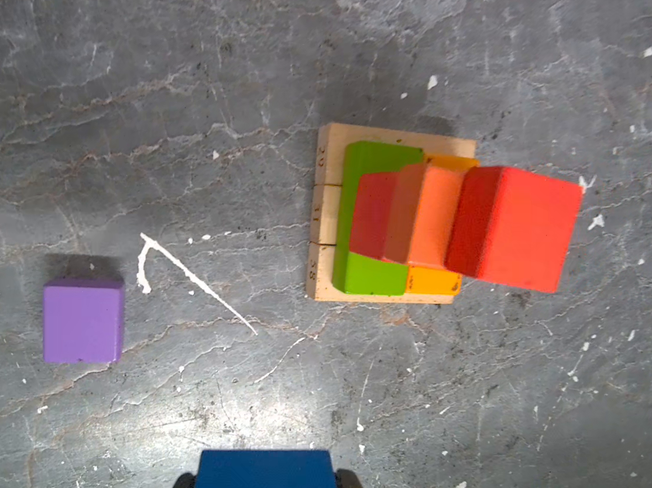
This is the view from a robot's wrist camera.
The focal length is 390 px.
### If air were blown at the red block at 516,211 from the photo's middle outward, which way would the red block at 516,211 be pushed, right or left?
Right.

### In a camera frame with z pointing forward, is the z-offset from the purple cube at 83,306 to the red block at 516,211 positive or negative?
Negative.

### Is the red block at 516,211 lost if only the left half of the frame is kept?
Yes.

### From which side should air be blown at the purple cube at 83,306 to move it toward the photo's middle, right or left?
Left.

### Suppose the red block at 516,211 were placed in the purple cube at 83,306's spot. Would it appear larger in the camera image than it does now?
No.

